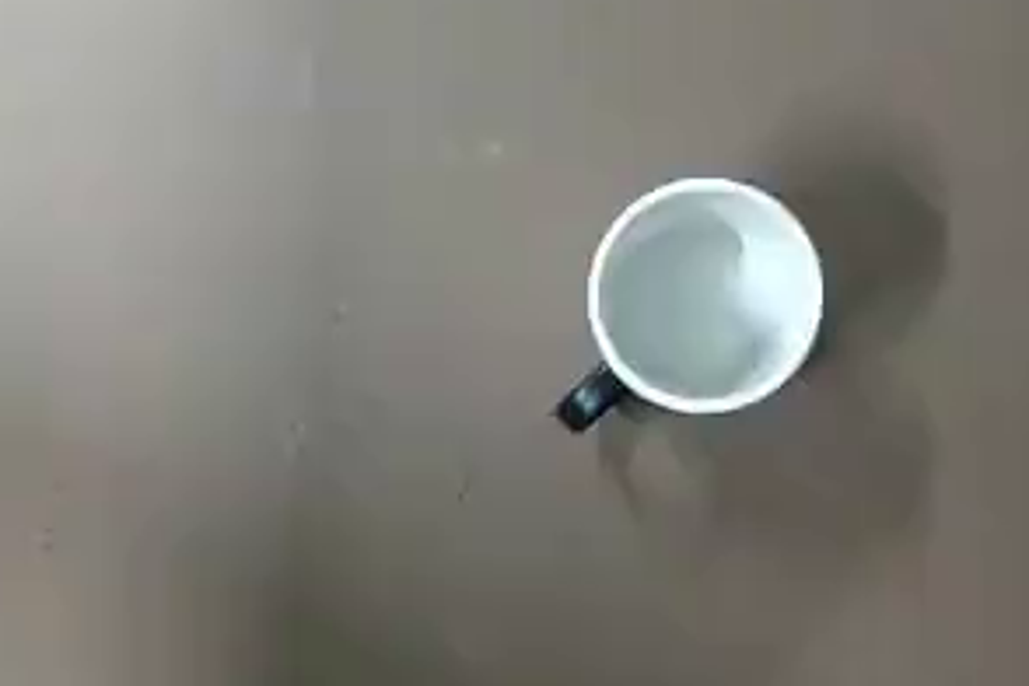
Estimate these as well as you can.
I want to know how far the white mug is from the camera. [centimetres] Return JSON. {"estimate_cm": 62.5}
